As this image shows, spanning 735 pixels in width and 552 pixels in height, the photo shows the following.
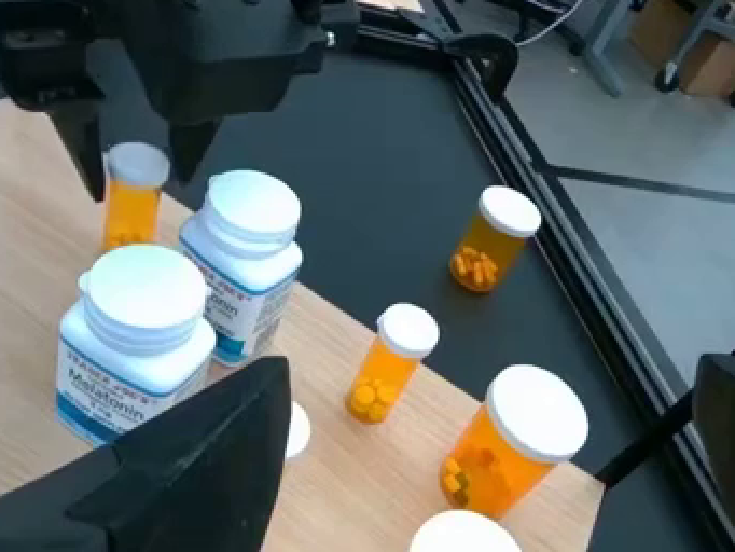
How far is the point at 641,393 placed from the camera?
467mm

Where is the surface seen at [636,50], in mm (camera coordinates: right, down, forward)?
(1499, -1251, 3731)

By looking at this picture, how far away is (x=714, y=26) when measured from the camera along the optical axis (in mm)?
3313

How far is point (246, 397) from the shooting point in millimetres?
91

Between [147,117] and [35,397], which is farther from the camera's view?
[147,117]

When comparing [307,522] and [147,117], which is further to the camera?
[147,117]

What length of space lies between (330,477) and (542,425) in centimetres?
9.7

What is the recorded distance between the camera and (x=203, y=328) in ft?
0.87

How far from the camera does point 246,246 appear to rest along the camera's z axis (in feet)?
0.96

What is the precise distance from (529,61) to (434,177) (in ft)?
8.96

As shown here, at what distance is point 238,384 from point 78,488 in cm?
2.9

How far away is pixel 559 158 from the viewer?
2.55 m

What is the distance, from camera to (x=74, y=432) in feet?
0.95

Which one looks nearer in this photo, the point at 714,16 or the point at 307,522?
the point at 307,522

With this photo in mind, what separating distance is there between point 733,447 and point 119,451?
77mm

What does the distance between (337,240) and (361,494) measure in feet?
0.72

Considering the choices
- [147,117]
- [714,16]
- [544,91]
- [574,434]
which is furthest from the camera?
[714,16]

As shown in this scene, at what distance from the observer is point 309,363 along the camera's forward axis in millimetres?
355

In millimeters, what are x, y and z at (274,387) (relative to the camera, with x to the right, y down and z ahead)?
(-13, 15, 98)

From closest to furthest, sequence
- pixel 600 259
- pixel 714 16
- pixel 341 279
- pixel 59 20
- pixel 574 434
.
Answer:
pixel 59 20
pixel 574 434
pixel 341 279
pixel 600 259
pixel 714 16

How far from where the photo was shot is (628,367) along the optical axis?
0.48 metres

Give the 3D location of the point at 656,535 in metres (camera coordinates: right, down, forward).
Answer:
(0.171, 0.154, 0.401)

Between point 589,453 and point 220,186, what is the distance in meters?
0.28
